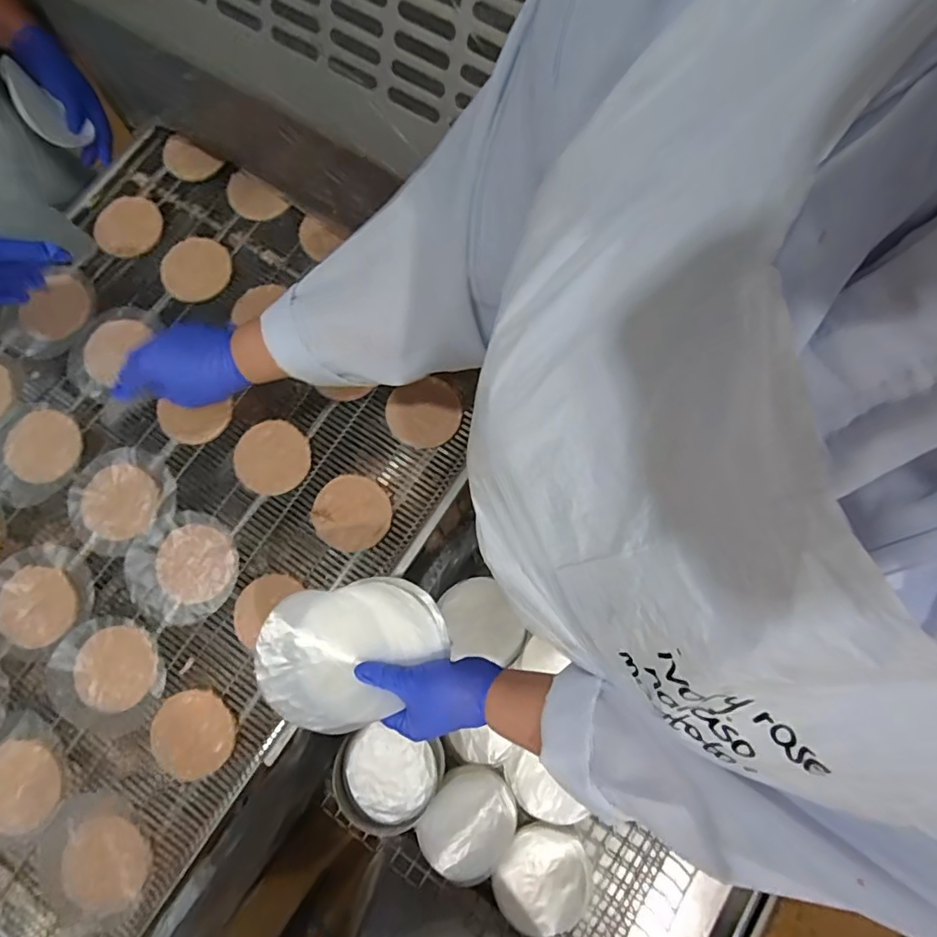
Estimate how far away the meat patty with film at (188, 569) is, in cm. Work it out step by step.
Edge pixels: (123, 568), (239, 568)
Real size ≈ 12.6 cm
Size in the image = 239 - 123 = 116 px
Focal length ≈ 540 px
Depth = focal length × real size / size in the image = 540 × 12.6 / 116 = 58.7 cm
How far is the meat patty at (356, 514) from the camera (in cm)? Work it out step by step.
Edge pixels: (310, 514), (393, 514)
Real size ≈ 9.1 cm
Size in the image = 393 - 310 = 83 px
Depth = focal length × real size / size in the image = 540 × 9.1 / 83 = 59.2 cm
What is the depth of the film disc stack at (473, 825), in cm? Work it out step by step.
Edge pixels: (500, 775), (438, 874)
Real size ≈ 16.8 cm
Size in the image = √((500 - 438)² + (874 - 775)²) = 117 px
Depth = focal length × real size / size in the image = 540 × 16.8 / 117 = 77.5 cm
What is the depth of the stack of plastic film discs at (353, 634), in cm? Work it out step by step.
Edge pixels: (254, 656), (449, 656)
Real size ≈ 17.8 cm
Size in the image = 449 - 254 = 195 px
Depth = focal length × real size / size in the image = 540 × 17.8 / 195 = 49.3 cm
